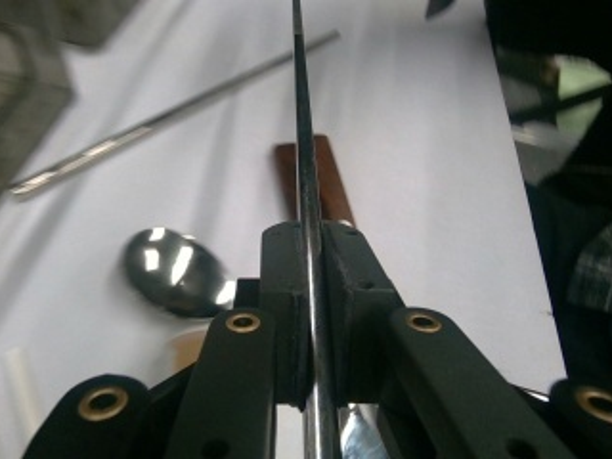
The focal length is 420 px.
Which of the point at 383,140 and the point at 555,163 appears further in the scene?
the point at 555,163

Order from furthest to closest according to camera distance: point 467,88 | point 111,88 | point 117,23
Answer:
1. point 467,88
2. point 117,23
3. point 111,88

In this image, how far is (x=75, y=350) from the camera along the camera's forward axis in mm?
153

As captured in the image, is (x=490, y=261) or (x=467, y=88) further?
(x=467, y=88)

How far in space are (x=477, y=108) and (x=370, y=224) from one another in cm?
13.5

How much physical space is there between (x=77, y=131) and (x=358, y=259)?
0.623 feet

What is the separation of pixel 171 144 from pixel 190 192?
34 millimetres

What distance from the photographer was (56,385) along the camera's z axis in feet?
0.478

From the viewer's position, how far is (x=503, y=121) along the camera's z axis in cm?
28.7

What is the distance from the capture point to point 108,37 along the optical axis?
25.1 centimetres

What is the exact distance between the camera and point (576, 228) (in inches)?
13.91

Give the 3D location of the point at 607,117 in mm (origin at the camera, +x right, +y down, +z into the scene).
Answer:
(308, -115, 451)

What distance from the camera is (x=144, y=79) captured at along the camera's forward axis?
0.795 ft

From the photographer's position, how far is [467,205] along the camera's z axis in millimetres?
239

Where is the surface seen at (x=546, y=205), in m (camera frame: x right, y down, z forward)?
(0.202, -0.020, 0.367)

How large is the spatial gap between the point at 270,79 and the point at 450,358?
0.238 metres

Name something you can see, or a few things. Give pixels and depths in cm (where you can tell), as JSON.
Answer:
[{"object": "thin steel chopstick", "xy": [308, 192]}, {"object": "free rod", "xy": [173, 115], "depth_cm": 23.1}, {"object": "spoon bowl", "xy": [176, 272], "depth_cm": 16.5}]

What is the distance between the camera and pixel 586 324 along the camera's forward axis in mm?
307
